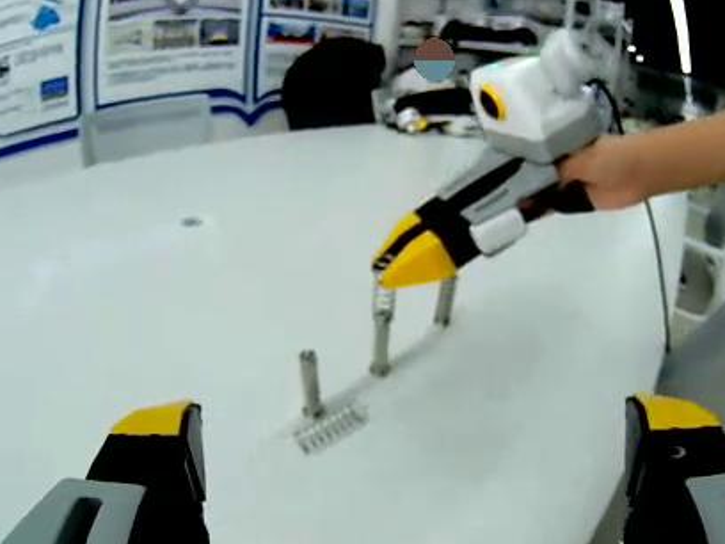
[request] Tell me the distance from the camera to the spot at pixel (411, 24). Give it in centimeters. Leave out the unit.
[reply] 253.7
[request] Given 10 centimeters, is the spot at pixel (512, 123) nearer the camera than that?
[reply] no
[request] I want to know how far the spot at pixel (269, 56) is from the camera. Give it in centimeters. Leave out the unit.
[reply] 206.7
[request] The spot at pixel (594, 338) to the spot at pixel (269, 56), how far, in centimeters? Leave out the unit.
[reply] 240.5
